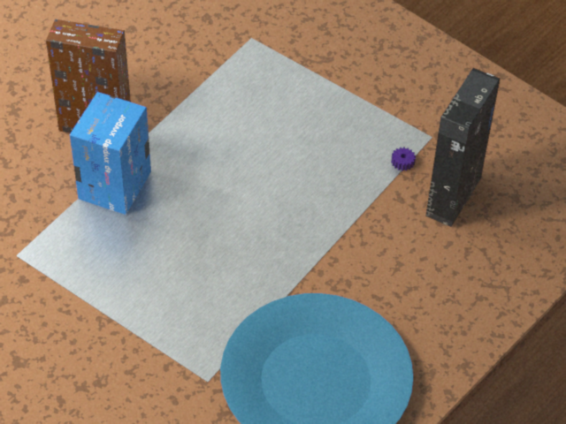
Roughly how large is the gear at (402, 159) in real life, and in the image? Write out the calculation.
Actual size ≈ 3.0 cm
Endpoints: (391, 159), (415, 159)
Size in the image = 415 - 391 = 24 px
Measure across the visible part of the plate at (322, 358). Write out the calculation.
Actual size ≈ 21.1 cm
Endpoints: (222, 358), (409, 358)
Size in the image = 409 - 222 = 187 px
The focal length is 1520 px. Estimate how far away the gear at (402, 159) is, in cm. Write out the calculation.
Distance from the camera = focal length · actual size / size in the image = 1520 · 3.0 / 24 = 190.0 cm
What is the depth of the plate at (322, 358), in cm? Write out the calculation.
Distance from the camera = focal length · actual size / size in the image = 1520 · 21.1 / 187 = 171.5 cm
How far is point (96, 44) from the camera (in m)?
1.803
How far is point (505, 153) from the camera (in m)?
1.928
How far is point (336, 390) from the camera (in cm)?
169.9
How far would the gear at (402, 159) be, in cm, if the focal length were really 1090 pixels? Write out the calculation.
Distance from the camera = focal length · actual size / size in the image = 1090 · 3.0 / 24 = 136.2 cm
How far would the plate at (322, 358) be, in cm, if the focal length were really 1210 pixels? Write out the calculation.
Distance from the camera = focal length · actual size / size in the image = 1210 · 21.1 / 187 = 136.5 cm
